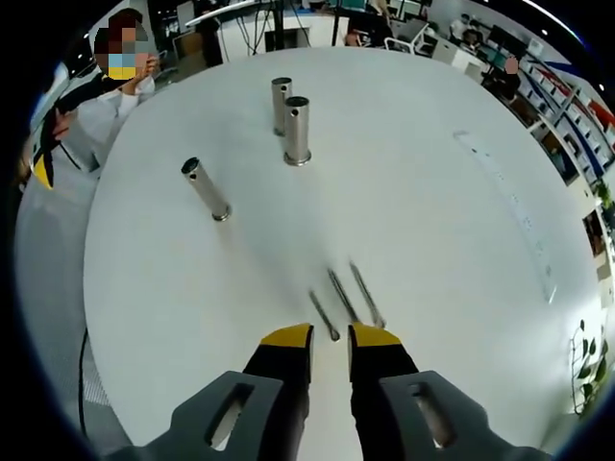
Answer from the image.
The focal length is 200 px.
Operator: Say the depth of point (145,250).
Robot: About 14.2 centimetres from the camera.
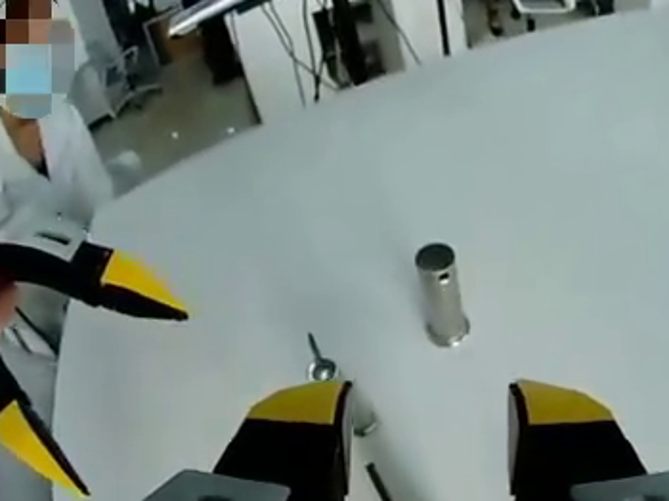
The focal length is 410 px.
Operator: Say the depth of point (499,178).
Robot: About 30.7 centimetres from the camera.
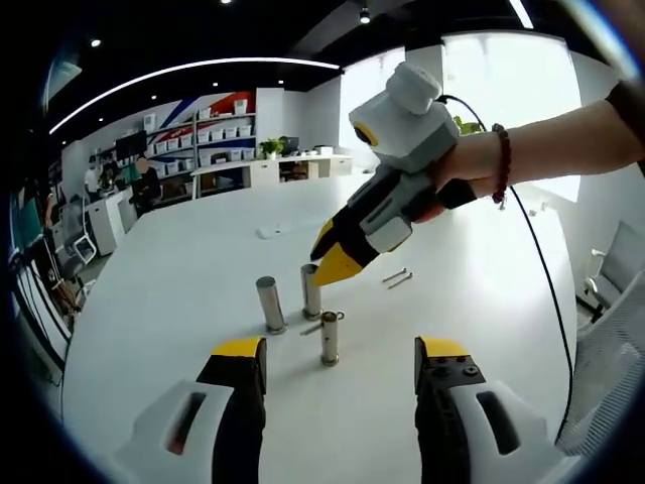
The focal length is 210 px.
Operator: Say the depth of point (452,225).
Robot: About 53.1 centimetres from the camera.
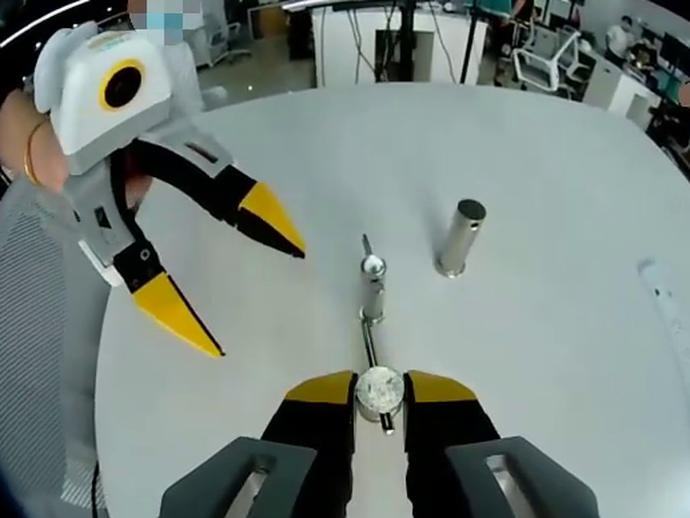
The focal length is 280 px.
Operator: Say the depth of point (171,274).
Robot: About 22.4 centimetres from the camera.
